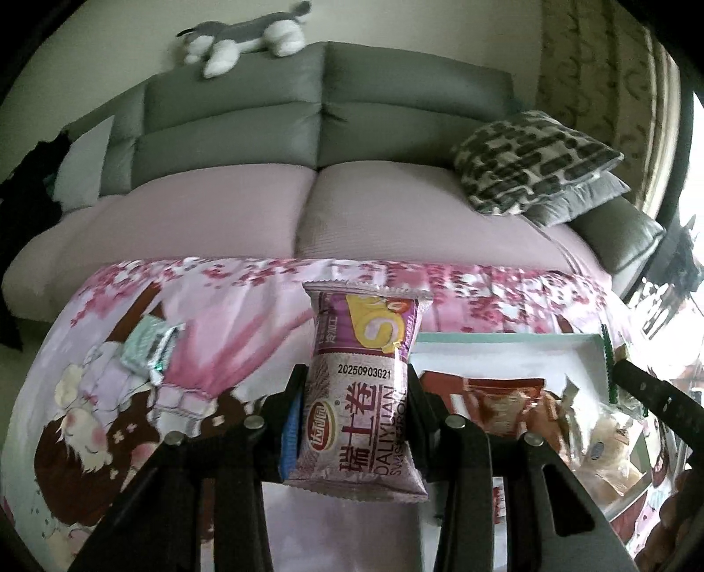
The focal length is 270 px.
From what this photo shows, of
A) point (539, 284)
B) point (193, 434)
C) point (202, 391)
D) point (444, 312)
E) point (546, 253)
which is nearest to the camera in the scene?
point (193, 434)

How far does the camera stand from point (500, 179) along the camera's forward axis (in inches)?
18.72

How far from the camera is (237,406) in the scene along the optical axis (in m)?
0.214

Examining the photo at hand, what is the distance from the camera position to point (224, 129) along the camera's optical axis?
28.27 inches

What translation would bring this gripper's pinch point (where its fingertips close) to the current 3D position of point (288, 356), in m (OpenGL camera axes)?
(-0.060, -0.018, -0.125)

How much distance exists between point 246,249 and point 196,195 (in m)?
0.321

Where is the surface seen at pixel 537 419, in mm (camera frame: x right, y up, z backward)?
(153, -96, -167)

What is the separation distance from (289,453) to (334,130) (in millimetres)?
928

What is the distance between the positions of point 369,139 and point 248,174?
15.78 inches

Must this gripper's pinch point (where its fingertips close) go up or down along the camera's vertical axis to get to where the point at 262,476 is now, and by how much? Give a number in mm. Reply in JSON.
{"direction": "down", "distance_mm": 18}

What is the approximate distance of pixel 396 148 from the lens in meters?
0.771

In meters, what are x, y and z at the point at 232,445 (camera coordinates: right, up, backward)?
(-0.035, -0.042, -0.066)

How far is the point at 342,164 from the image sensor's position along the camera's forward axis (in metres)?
0.788

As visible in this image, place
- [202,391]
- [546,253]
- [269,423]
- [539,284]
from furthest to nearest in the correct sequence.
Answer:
[546,253]
[539,284]
[202,391]
[269,423]

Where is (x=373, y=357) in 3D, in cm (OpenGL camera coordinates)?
(0.8, -2.1, -10.0)

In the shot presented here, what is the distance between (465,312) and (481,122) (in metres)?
0.875

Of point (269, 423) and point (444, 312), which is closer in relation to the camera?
point (269, 423)

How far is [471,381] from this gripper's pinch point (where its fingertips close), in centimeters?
14.7

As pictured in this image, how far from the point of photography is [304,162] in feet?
2.668

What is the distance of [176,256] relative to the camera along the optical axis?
0.391 metres

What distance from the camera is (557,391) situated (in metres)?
0.225

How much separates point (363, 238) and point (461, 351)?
0.249 metres

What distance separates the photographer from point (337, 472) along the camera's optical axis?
3.24 inches

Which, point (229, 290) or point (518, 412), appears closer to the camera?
point (518, 412)

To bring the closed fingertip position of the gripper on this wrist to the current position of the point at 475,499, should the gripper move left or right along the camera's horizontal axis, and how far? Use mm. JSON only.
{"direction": "right", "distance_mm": 30}

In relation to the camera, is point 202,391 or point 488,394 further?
point 202,391

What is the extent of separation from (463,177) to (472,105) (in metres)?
0.489
